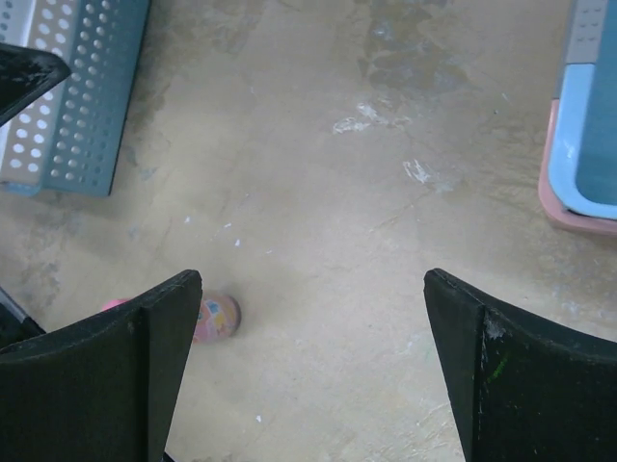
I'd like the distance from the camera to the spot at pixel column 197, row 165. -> Roughly 40.6 cm from the viewpoint.
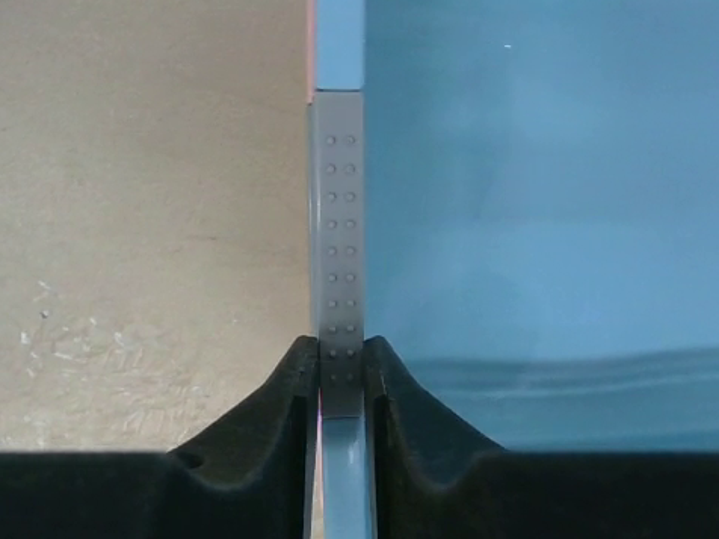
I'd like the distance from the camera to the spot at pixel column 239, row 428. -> Roughly 8.7 cm from the viewpoint.
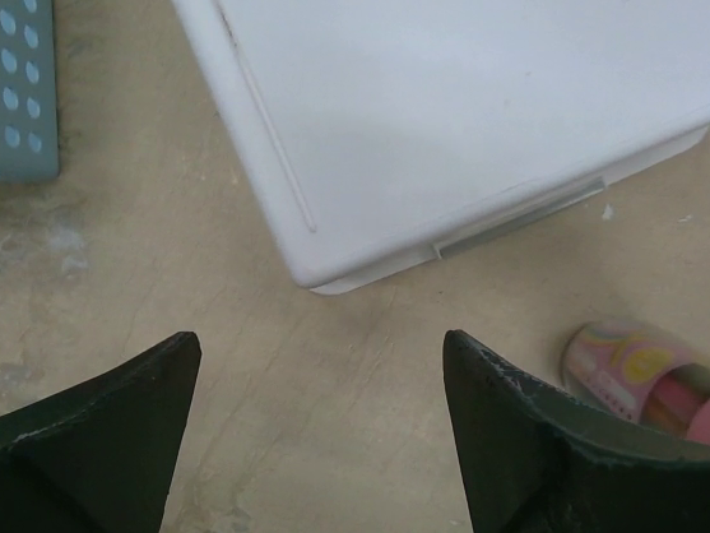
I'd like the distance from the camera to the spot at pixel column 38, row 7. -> Roughly 21.1 cm from the viewpoint.
